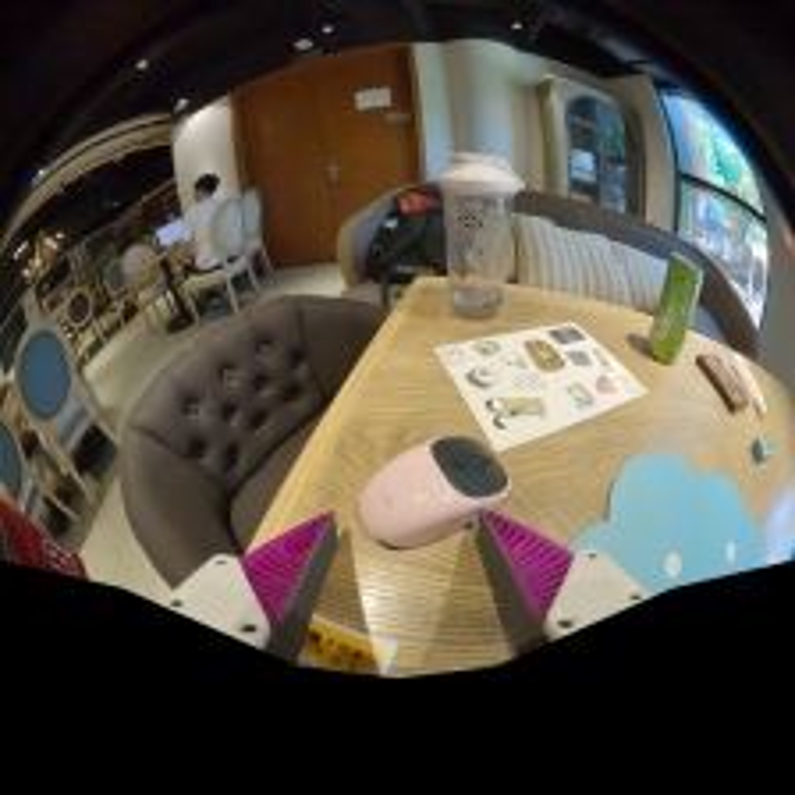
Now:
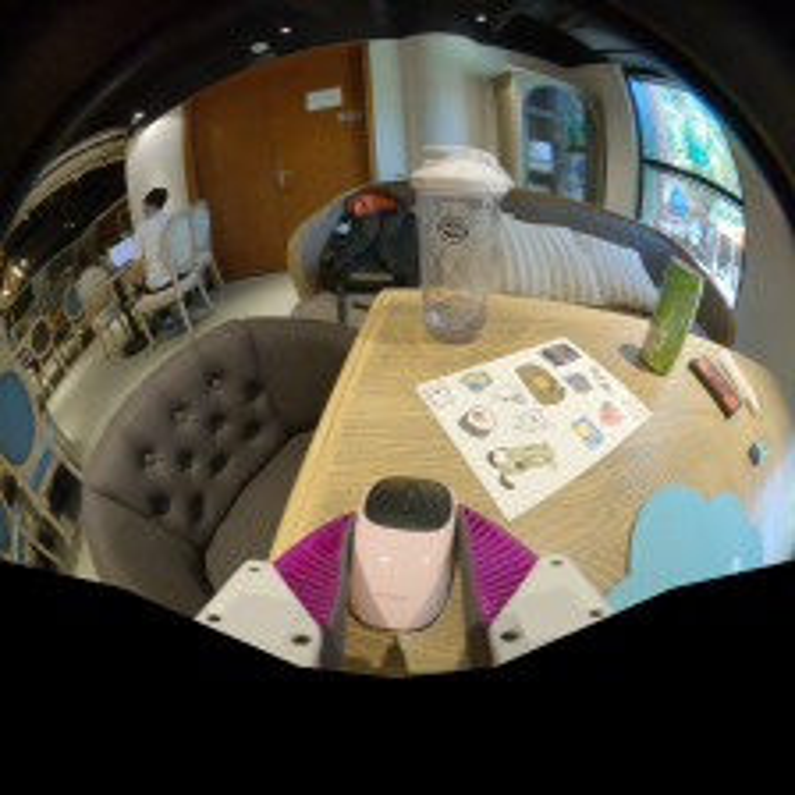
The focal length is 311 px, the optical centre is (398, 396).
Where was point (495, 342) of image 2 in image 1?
[509, 321]
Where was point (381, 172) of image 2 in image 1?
[430, 172]
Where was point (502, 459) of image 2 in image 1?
[498, 406]
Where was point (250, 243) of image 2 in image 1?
[300, 233]
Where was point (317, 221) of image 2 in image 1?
[366, 215]
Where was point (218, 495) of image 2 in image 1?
[253, 449]
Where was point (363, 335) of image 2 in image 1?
[397, 310]
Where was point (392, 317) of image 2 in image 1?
[423, 297]
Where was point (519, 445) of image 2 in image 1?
[515, 397]
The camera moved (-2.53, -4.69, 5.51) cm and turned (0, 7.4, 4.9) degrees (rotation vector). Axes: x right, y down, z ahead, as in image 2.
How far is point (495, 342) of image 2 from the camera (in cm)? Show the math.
Match in image 1: (509, 321)
Lens distortion: too large to triangulate
Depth by eye ≈ 34.7 cm
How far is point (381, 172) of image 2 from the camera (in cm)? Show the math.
Match in image 1: (430, 172)
Lens distortion: too large to triangulate
Depth by eye ≈ 214.8 cm
